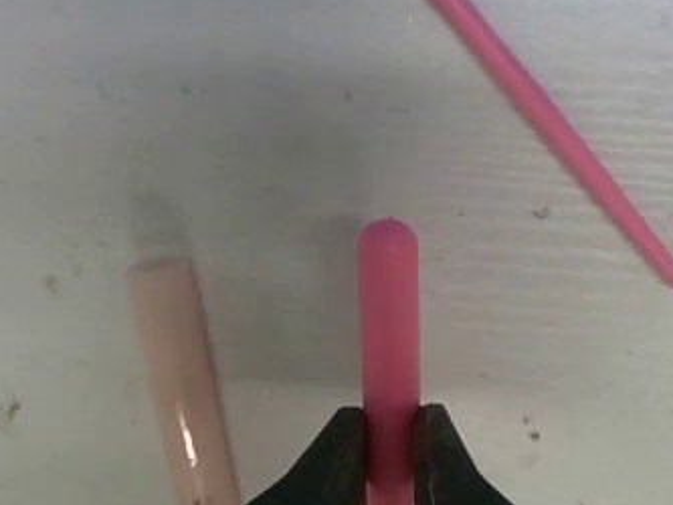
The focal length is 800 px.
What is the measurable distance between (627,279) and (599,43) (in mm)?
47

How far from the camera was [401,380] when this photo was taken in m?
0.15

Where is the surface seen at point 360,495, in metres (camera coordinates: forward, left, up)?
(0.120, -0.004, -0.037)

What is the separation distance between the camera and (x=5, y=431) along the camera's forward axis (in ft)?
0.62

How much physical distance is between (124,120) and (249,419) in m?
0.07

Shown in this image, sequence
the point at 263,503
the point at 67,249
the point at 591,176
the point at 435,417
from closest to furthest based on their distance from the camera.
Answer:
the point at 263,503
the point at 435,417
the point at 591,176
the point at 67,249

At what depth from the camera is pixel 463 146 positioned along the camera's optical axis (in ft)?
0.52

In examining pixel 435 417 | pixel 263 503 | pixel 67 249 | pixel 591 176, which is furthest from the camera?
pixel 67 249

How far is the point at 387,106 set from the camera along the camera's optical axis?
6.20 inches

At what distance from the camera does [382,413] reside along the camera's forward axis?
0.15 m

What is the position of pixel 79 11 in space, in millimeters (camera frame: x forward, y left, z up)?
(161, 48, 46)

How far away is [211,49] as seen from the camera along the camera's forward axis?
159 mm

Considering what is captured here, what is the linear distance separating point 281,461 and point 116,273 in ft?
0.18

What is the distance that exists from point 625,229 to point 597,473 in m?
0.06

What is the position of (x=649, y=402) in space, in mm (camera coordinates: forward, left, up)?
(166, -68, -33)

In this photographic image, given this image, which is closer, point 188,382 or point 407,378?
point 407,378

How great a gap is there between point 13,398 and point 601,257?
0.13 metres

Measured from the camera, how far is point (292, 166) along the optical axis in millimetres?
163

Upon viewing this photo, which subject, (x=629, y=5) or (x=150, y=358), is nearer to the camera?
(x=629, y=5)

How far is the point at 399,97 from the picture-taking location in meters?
0.16

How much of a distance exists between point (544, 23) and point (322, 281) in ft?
0.22

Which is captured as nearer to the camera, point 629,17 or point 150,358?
point 629,17

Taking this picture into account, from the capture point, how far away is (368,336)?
0.15m
